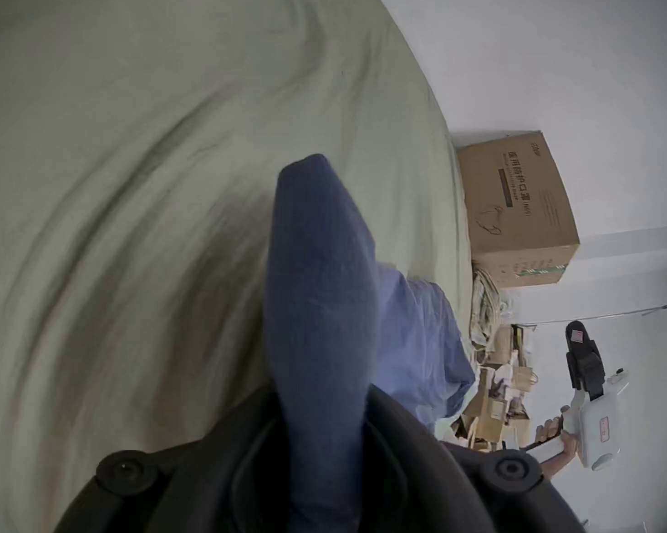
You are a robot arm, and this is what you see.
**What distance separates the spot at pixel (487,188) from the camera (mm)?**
The depth is 1016 mm.

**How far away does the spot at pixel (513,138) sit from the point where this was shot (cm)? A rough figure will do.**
Close to 99 cm.

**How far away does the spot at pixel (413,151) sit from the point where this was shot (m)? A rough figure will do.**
Close to 0.38 m.

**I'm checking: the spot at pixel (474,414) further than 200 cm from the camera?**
No

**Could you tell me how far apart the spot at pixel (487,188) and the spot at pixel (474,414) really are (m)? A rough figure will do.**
It's about 1.18 m.

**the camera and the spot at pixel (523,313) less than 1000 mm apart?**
No

